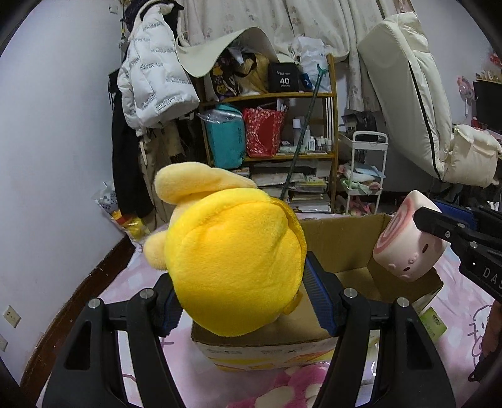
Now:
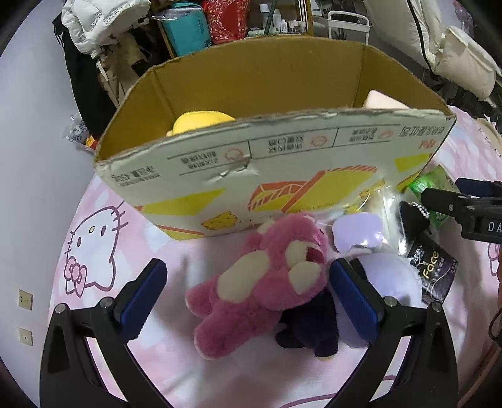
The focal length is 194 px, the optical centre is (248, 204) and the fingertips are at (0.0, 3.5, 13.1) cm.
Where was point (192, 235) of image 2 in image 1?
[236, 370]
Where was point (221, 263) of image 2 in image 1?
[257, 391]
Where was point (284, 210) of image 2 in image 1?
[306, 362]
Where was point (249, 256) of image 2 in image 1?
[279, 389]
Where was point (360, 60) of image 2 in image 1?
[379, 230]
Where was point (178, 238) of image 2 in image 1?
[224, 370]
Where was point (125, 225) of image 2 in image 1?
[170, 344]
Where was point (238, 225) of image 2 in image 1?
[273, 368]
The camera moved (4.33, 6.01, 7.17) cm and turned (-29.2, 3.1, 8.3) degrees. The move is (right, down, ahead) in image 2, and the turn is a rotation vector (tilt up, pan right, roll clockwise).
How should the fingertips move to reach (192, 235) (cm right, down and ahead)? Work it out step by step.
Match in image 1: (236, 370)
Lens distortion: too large to triangulate
Estimated depth: about 15.7 cm
Right of the camera: about -4.7 cm
Down from the camera: about 2.6 cm
From the fingertips = (right, down, depth) - fingertips = (-4.7, 2.6, 15.7) - (0.0, 3.5, 13.1) = (-4.7, -0.9, 2.6) cm
Between the fingers? no
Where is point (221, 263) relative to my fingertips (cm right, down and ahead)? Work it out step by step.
Match in image 1: (257, 391)
Lens distortion: too large to triangulate
Estimated depth: about 15.7 cm
Right of the camera: about -2.3 cm
Down from the camera: about 5.0 cm
From the fingertips = (right, down, depth) - fingertips = (-2.3, 5.0, 15.7) - (0.0, 3.5, 13.1) = (-2.3, 1.5, 2.6) cm
Between the fingers? no
